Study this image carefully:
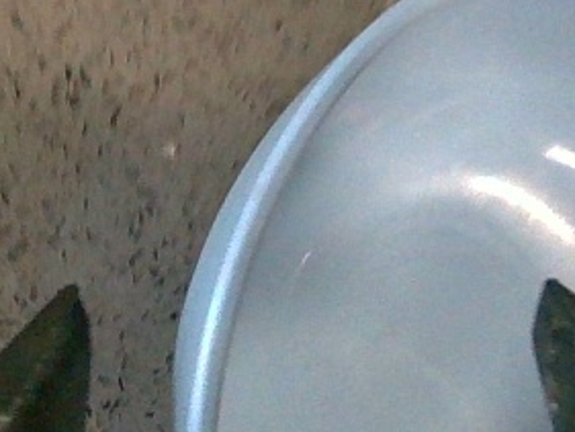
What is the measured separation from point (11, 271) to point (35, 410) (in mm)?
51

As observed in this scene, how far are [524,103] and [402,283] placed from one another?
0.129 feet

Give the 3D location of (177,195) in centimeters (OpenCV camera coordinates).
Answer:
(-1.9, -0.4, 13.8)

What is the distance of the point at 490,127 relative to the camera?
151 millimetres

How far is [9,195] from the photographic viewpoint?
0.417 ft

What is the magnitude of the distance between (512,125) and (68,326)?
0.310 ft

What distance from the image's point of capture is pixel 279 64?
14.7 centimetres

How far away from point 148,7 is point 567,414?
0.090m

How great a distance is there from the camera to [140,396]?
13.6cm

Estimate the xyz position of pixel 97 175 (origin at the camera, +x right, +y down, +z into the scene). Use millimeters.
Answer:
(-31, -7, 133)

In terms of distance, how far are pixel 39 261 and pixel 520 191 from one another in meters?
0.090

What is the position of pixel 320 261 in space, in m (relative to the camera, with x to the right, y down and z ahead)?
(0.005, 0.008, 0.144)

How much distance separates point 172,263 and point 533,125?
0.232 ft

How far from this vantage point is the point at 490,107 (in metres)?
0.148

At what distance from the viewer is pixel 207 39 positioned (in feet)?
0.466

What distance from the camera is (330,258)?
14.5cm

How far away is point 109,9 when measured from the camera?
13.5cm

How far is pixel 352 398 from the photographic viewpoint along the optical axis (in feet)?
0.476
